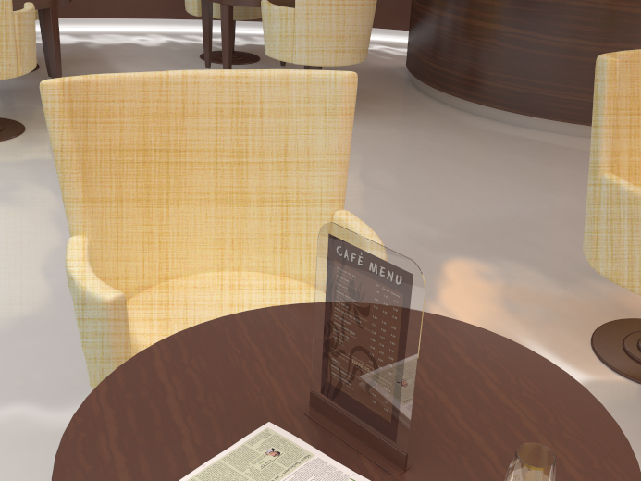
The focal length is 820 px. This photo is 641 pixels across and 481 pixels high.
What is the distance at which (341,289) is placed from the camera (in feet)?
3.91

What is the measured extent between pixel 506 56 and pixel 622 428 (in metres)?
3.32

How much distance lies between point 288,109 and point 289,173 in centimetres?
16

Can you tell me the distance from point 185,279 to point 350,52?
10.5ft

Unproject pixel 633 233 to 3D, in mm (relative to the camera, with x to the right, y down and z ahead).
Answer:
(934, -22, 2398)

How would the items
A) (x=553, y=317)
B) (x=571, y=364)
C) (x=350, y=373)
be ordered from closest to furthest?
(x=350, y=373) → (x=571, y=364) → (x=553, y=317)

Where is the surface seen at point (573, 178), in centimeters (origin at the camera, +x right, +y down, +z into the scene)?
(139, -34, 446)

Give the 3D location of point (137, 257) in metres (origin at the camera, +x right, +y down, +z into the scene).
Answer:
(-0.46, 0.04, 2.09)

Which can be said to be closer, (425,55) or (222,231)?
(222,231)

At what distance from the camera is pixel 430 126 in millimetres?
5243

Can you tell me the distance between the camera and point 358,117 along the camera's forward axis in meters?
5.33

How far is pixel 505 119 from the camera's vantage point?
540 centimetres

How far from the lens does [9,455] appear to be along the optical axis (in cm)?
222

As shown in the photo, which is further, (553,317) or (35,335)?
(553,317)

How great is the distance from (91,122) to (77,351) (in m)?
1.04

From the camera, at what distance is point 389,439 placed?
1194 millimetres

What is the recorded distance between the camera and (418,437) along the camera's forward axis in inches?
49.7

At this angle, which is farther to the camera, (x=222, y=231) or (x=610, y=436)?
(x=222, y=231)

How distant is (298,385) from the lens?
138 cm

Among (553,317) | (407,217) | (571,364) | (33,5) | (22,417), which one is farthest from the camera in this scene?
(33,5)

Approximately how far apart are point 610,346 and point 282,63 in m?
4.15

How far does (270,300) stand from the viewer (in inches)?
82.5

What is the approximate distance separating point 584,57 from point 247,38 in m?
3.42
